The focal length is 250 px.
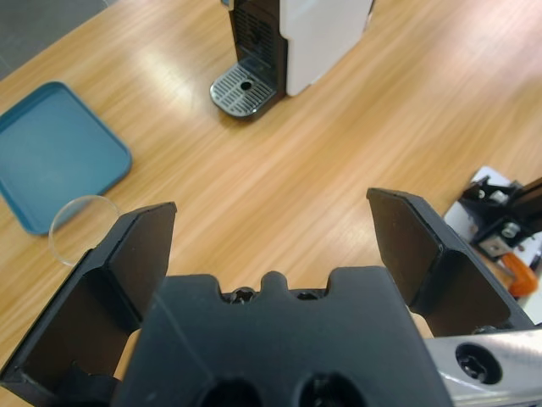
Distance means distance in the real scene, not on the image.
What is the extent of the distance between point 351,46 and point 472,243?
34.9 centimetres

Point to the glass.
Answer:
(79, 225)

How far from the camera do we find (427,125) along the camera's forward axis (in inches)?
14.51

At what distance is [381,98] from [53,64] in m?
0.557

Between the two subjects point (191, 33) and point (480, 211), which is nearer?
point (480, 211)

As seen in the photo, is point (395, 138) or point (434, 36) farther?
point (434, 36)

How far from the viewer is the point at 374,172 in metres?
0.347

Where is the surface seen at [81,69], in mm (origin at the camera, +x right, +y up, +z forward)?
(-330, 256, 418)

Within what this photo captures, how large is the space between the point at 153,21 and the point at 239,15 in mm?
256

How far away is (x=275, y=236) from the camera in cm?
32.2

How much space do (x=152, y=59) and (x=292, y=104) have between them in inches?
10.00

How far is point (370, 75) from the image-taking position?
39.9 centimetres

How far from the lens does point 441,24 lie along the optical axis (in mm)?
433

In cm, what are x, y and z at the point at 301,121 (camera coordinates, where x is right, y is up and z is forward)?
(3.8, 14.7, 37.5)

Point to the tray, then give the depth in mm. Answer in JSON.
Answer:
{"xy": [53, 153], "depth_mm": 367}

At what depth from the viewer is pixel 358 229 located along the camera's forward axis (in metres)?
0.322

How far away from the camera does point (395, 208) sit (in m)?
0.101

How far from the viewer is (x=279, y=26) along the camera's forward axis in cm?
27.6

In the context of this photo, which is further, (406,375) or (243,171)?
(243,171)
